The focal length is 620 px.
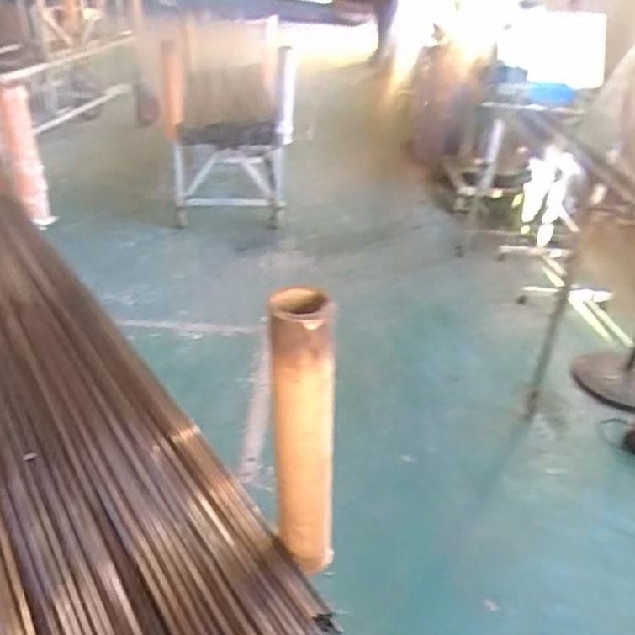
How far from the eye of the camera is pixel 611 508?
6.354ft

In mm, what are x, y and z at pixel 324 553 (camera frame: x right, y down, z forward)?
(11, 385, 1009)

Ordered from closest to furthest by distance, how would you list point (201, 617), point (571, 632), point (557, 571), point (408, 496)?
point (201, 617), point (571, 632), point (557, 571), point (408, 496)

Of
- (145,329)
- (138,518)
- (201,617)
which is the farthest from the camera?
(145,329)

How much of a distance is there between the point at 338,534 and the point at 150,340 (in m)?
1.17

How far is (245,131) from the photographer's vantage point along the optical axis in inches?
101.61

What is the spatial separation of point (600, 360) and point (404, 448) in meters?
0.90

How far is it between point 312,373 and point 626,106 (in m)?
1.91

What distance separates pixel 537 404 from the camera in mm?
2251

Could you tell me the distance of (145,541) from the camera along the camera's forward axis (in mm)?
1020

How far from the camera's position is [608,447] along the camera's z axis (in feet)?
7.12

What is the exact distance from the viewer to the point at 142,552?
1.00 meters

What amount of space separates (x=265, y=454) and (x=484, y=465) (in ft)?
2.41

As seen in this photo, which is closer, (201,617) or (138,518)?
(201,617)

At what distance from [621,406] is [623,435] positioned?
120mm

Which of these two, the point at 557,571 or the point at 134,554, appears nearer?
the point at 134,554

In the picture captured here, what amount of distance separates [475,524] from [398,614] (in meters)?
0.39

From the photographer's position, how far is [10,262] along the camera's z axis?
72.78 inches

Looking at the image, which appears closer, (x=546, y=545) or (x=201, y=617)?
(x=201, y=617)

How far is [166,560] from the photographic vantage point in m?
0.99

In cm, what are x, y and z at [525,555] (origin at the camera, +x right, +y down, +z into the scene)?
(58.4, 67.0, 174.0)

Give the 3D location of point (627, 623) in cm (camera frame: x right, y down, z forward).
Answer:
(78.5, 77.7, 157.2)

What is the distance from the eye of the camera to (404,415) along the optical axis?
7.264 feet
